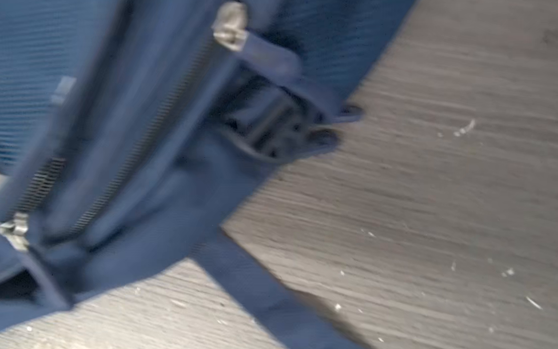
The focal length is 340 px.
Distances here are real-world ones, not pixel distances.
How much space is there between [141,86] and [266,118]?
56 mm

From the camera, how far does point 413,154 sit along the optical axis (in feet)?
0.646

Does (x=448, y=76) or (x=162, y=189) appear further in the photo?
(x=448, y=76)

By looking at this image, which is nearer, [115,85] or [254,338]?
[115,85]

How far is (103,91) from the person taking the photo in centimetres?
11.3

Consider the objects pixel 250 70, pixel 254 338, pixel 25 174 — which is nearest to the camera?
pixel 25 174

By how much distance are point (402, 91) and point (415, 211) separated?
0.196 feet

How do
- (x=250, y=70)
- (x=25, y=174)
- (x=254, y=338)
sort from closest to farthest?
(x=25, y=174) < (x=250, y=70) < (x=254, y=338)

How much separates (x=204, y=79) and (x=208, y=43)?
0.039 feet

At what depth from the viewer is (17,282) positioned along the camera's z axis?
5.88 inches

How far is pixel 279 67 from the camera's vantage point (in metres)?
0.134

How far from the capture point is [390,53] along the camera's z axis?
0.661 feet

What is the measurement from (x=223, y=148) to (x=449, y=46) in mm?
134

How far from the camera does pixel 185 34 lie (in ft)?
0.387

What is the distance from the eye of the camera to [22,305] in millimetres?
149

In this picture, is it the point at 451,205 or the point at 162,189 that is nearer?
the point at 162,189

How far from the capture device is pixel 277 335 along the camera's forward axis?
0.601ft

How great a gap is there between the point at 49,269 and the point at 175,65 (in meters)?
0.100

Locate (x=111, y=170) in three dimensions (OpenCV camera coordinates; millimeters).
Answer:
(-67, -2, 123)

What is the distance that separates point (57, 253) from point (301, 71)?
4.99 inches

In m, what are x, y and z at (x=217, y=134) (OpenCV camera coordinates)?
(-0.029, -0.017, 0.149)

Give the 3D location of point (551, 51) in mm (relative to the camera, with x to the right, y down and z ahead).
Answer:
(133, -57, 206)

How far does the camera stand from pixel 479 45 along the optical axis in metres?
0.205
